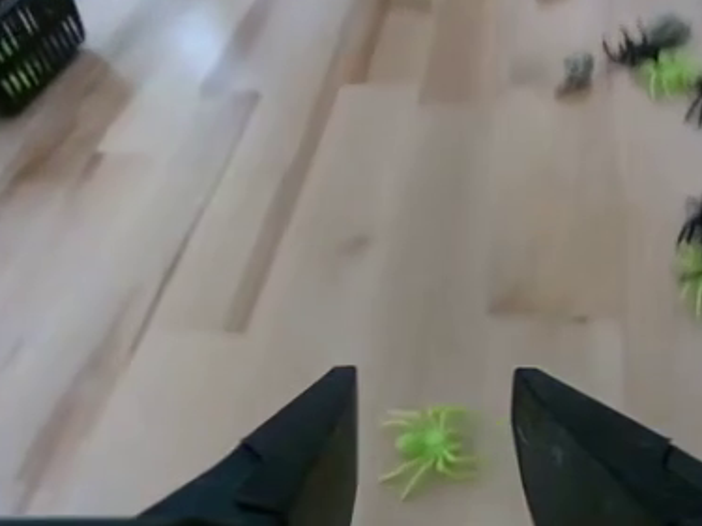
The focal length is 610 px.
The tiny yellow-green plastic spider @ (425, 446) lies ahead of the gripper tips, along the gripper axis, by 5.8 cm.
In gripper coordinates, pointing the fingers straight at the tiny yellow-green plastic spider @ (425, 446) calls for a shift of 0.3 cm right and 5.1 cm down.
